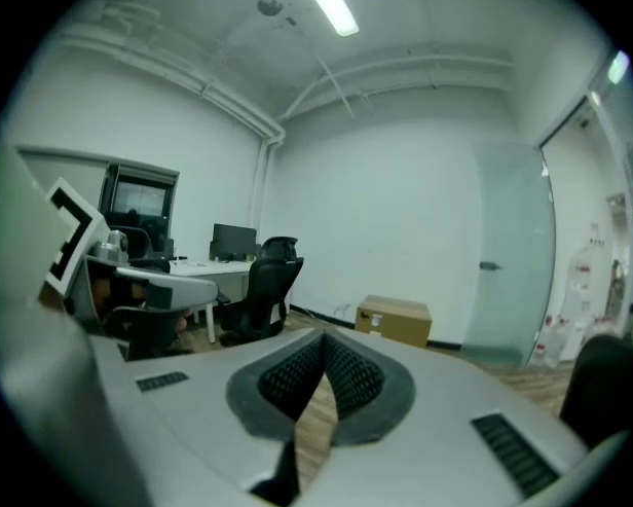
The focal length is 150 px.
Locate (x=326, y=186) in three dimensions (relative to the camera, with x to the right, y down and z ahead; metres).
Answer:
(0.133, -0.942, 2.070)

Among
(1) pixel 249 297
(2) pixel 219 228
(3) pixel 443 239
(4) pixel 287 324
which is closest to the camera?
(1) pixel 249 297

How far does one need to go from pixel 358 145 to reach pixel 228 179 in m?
1.863

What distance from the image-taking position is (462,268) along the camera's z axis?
124.1 centimetres

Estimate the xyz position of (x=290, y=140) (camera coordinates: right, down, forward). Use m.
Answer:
(-0.491, -2.033, 2.406)

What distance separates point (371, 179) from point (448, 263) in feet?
4.375

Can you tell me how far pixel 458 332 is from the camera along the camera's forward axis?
48.43 inches

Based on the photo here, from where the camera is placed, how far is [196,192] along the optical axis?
5.161 feet

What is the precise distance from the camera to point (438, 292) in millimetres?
1387

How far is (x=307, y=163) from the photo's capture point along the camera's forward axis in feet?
7.269

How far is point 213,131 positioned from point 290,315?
2845 mm

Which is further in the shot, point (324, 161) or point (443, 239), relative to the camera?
point (324, 161)

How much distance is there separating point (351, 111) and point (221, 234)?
242.0 centimetres

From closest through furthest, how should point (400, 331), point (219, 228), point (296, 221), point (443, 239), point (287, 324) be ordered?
point (400, 331) < point (443, 239) < point (219, 228) < point (287, 324) < point (296, 221)

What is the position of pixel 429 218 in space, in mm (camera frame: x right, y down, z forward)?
(1226, -380, 1433)

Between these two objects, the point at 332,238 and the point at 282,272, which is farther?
the point at 332,238

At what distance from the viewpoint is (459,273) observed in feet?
4.131

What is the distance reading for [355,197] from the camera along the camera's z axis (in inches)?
73.73

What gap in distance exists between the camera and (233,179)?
1975 mm

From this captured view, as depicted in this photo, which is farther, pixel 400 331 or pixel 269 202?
pixel 269 202

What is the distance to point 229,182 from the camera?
1929 millimetres

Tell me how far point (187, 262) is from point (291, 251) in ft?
4.438

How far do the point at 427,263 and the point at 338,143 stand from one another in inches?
79.17
